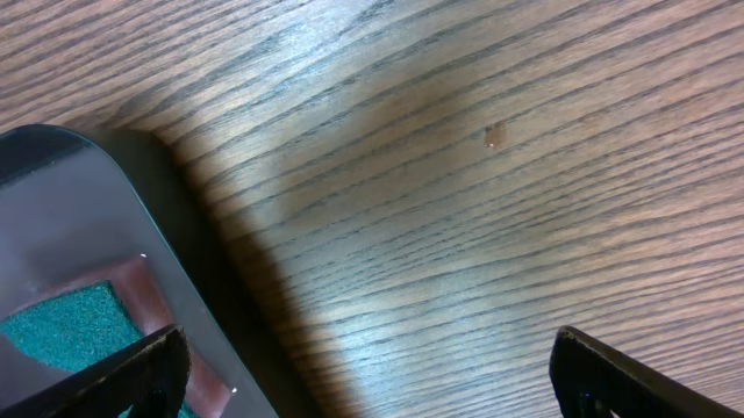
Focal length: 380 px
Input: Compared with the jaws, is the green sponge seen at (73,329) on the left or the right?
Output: left
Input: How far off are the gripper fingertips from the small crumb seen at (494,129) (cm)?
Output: about 10.4cm
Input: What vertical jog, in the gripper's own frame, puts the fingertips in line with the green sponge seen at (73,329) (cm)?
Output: 3.9cm down
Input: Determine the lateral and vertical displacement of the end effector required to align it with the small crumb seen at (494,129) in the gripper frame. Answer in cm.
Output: 5.2cm right; 3.6cm up
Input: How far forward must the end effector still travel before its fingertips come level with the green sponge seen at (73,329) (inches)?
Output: about 1.9in
